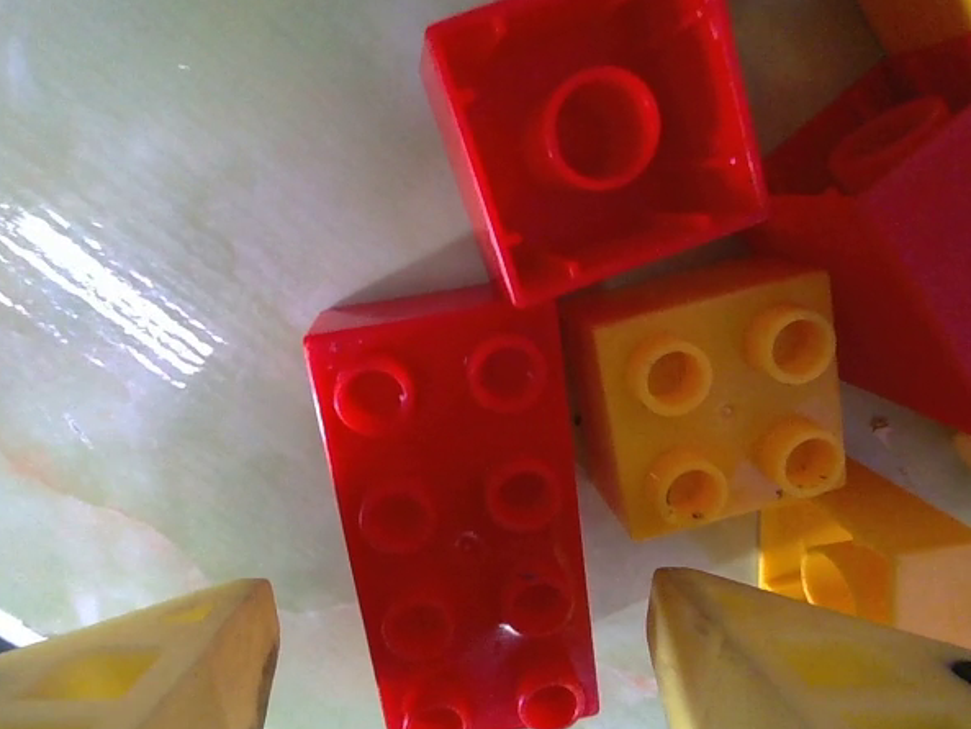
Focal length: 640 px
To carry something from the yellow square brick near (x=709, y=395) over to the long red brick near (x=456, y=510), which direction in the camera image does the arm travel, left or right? left
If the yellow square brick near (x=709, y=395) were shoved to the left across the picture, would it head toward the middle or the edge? the middle
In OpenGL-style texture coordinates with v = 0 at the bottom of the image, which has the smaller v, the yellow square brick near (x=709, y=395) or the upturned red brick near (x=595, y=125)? the yellow square brick
